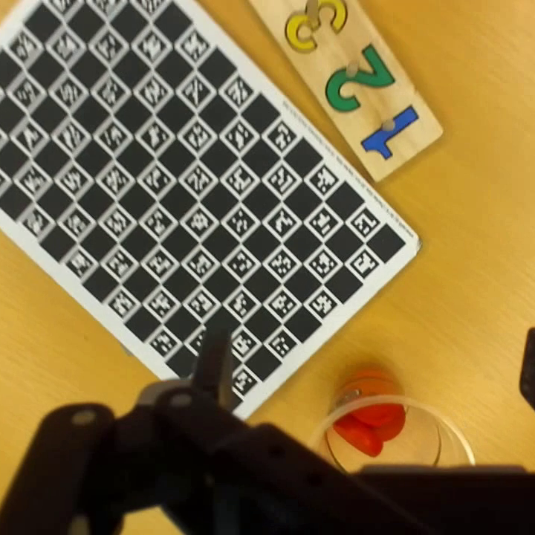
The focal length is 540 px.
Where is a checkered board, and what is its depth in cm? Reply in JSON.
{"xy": [111, 131], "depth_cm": 36.4}
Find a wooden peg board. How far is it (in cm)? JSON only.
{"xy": [325, 34], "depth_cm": 34.1}
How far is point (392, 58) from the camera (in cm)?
34.1
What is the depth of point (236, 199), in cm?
36.8
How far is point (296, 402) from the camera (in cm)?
40.7
